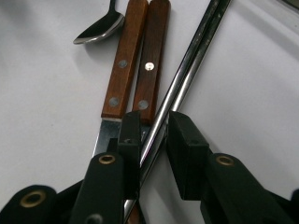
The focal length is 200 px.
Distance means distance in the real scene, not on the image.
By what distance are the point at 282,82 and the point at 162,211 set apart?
0.337 ft

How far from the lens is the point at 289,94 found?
125 millimetres

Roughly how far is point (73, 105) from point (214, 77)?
0.307 ft

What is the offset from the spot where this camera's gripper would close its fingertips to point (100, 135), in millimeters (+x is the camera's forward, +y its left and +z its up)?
(3, 28, -7)

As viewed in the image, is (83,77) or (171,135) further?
(83,77)

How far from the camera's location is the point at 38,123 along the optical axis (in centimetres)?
12.9

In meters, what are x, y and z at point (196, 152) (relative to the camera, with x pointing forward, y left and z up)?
(0.070, -0.016, -0.014)

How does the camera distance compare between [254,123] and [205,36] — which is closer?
[254,123]

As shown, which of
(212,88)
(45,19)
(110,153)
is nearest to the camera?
(110,153)

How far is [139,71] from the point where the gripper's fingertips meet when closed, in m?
0.036

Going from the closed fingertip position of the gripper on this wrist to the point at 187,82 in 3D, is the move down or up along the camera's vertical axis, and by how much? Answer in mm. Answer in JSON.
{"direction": "up", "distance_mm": 25}

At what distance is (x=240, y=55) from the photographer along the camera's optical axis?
0.138 meters

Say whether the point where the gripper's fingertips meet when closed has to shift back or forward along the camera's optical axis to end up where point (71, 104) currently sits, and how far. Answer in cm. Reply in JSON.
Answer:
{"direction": "forward", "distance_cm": 2.0}

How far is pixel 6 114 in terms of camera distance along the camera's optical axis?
134 mm

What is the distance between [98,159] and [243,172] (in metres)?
0.046

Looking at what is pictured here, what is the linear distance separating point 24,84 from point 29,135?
0.042m

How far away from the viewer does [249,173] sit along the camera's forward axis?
64 mm

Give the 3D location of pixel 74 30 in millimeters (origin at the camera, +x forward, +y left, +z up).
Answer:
(160, 61, 66)

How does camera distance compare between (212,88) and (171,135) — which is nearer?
(171,135)

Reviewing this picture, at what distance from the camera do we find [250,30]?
0.145 m

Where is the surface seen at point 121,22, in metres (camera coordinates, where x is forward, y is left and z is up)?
(0.145, 0.020, 0.064)

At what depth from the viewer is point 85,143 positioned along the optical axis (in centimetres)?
12.1

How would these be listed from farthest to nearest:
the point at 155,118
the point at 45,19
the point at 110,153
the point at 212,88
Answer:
the point at 45,19 > the point at 212,88 > the point at 155,118 > the point at 110,153

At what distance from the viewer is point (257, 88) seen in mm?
127

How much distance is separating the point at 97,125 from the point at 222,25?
11.2cm

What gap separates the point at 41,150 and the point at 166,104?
0.083m

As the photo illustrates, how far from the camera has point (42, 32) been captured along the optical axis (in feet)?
0.534
